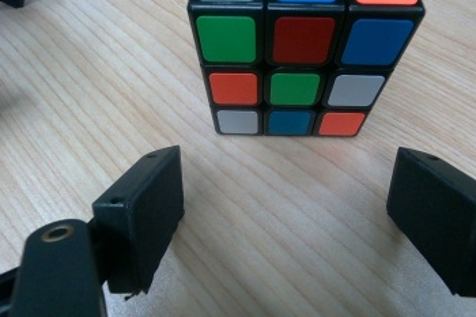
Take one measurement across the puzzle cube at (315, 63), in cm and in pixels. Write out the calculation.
Real size ≈ 5.0 cm
Opposite edges: (200, 63), (396, 63)
Apparent size = 396 - 200 = 196 px
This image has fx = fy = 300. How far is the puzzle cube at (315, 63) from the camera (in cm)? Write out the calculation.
Distance from the camera = focal length * real size / apparent size = 300 * 5.0 / 196 = 7.7 cm
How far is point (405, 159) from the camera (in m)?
0.081
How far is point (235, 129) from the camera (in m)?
0.112
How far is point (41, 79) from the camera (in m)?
0.132
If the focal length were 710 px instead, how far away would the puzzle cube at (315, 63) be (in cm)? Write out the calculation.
Distance from the camera = focal length * real size / apparent size = 710 * 5.0 / 196 = 18.1 cm
